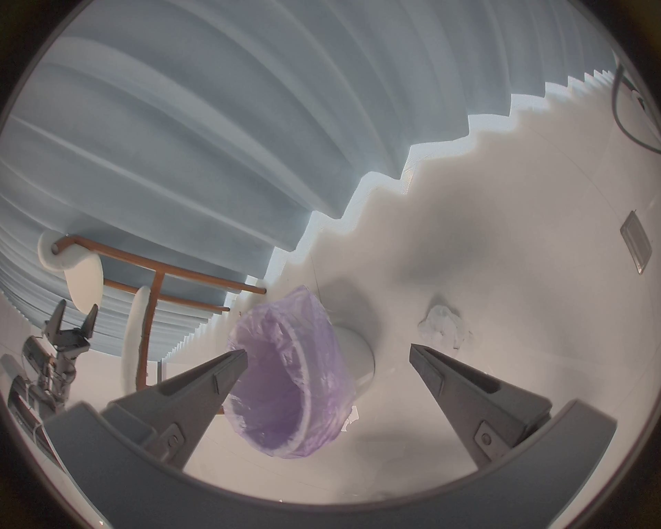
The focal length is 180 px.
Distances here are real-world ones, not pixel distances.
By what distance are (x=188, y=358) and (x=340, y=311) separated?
1.558m

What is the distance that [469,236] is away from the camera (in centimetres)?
31.9

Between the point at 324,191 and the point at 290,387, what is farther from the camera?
the point at 324,191

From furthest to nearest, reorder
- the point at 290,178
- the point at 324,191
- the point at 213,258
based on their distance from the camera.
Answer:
the point at 213,258, the point at 324,191, the point at 290,178

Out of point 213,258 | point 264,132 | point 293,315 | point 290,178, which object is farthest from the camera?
point 213,258

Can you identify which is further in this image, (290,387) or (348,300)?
(348,300)

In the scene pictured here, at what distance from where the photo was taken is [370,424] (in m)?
0.313

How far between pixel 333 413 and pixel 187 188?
19.78 inches

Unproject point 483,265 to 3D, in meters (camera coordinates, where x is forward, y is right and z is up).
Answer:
(0.288, 0.306, -0.002)

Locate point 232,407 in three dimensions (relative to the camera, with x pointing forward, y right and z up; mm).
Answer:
(236, -172, -251)

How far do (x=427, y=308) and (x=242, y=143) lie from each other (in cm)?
49.2

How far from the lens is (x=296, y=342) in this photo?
0.200 meters

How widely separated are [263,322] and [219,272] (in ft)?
1.428

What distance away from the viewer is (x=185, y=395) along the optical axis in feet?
0.135

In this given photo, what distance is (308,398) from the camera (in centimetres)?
16.5

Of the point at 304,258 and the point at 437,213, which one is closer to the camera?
the point at 437,213

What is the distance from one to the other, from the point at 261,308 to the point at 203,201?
307 mm

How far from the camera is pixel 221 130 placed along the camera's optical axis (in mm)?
243

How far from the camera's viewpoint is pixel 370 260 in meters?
0.455

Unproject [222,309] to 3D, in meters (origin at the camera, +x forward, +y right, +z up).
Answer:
(0.826, -0.554, -0.234)

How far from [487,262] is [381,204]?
311 millimetres

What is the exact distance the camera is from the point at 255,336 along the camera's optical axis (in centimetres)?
27.8

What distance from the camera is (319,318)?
23.2 cm
